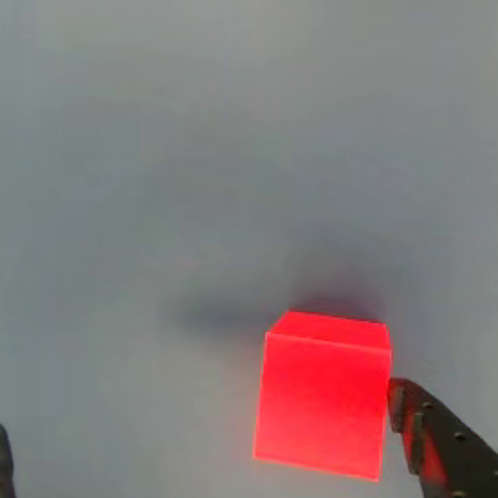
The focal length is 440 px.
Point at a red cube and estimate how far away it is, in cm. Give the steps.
Position in the image: (322, 397)
Endpoints: (259, 387), (386, 402)
Size in pixels = √((386 − 259)² + (402 − 387)²) = 128 px
Actual size ≈ 3.2 cm
Distance from the camera = focal length × actual size ÷ size in pixels = 440 × 3.2 ÷ 128 = 11.0 cm
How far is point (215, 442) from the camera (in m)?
0.15
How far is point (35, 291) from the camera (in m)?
0.15
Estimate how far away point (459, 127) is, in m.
0.15
